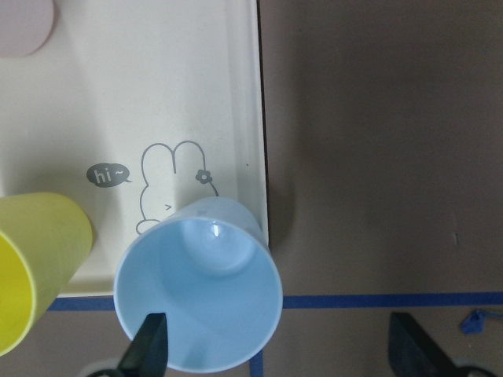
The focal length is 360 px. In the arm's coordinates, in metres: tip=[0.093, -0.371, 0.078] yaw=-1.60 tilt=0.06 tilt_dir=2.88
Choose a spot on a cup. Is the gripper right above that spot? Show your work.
Cup: pixel (201, 269)
Where the gripper would land: (280, 311)
Error right in the picture ≈ -0.050 m
Error up in the picture ≈ -0.010 m (as if seen from straight overhead; perspective puts the point's pixel above the landing spot)
Picture right, in the arm's axes = (cos(yaw), sin(yaw)) = (cos(-1.60), sin(-1.60)) = (-0.029, -1.000)
Picture up, in the arm's axes = (-sin(yaw), cos(yaw)) = (1.000, -0.029)
Move = error right · picture right + error up · picture up = -0.050 · (-0.029, -1.000) + (-0.010) · (1.000, -0.029) = (-0.009, 0.050) m
New position = tip + move = (0.093, -0.371) + (-0.009, 0.050) = (0.084, -0.321) m
Distance to move = √((-0.009)² + 0.050²) = 0.051 m
Lined up (within 0.02 m)? 0.051 ≥ 0.02, so no
